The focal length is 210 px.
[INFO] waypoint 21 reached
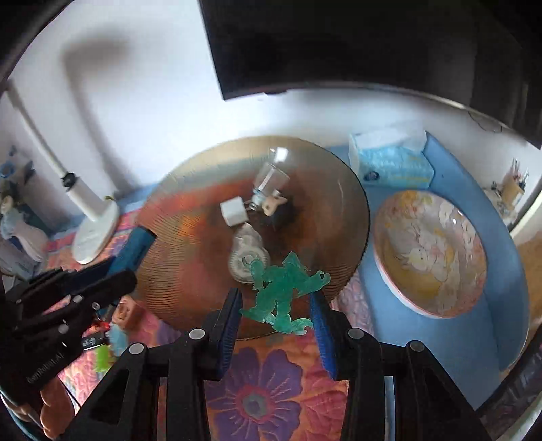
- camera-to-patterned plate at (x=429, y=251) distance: 22.6 cm
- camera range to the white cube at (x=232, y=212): 27.0 cm
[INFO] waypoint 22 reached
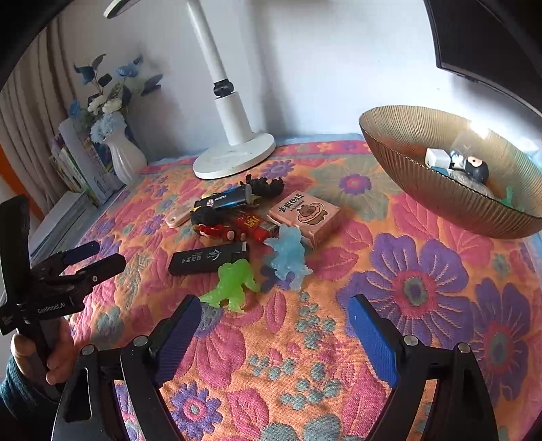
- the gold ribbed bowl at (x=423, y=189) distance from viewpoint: 12.4 cm
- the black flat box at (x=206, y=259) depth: 18.0 cm
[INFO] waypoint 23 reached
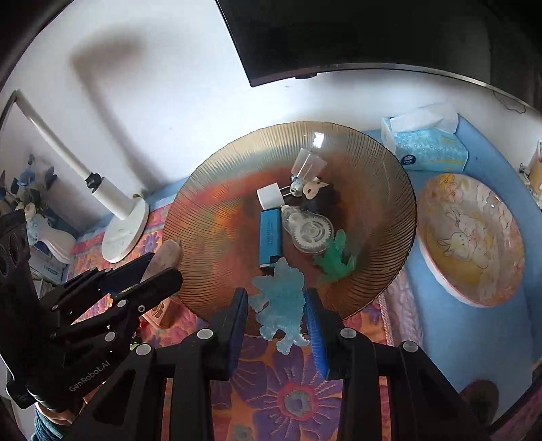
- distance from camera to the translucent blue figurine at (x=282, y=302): 12.4 cm
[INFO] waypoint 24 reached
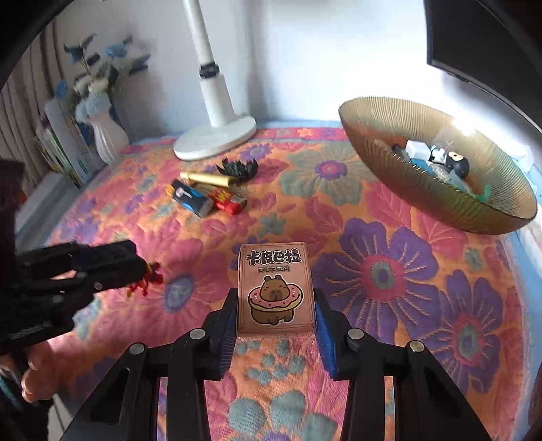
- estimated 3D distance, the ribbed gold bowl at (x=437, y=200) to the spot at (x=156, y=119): 62.2 cm
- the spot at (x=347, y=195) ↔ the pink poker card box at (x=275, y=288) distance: 13.9 cm
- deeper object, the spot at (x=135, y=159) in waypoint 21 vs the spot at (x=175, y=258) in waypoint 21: the spot at (x=135, y=159) in waypoint 21
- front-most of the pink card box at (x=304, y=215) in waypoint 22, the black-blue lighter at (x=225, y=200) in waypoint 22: the pink card box
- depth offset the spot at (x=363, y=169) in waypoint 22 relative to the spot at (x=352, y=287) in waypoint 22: 10.2 cm
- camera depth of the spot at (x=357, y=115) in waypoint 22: 32.7 cm
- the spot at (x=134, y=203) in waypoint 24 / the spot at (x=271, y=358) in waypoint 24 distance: 28.0 cm
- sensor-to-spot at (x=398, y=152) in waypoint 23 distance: 24.3 cm
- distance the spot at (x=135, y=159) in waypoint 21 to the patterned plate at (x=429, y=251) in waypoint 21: 54.0 cm
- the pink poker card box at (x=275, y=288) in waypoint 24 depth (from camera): 10.8 cm
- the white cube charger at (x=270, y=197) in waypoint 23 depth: 26.0 cm
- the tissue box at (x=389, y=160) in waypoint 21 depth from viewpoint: 26.5 cm
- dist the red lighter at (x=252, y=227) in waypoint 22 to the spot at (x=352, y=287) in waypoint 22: 10.6 cm
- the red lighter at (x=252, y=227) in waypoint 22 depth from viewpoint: 19.8 cm
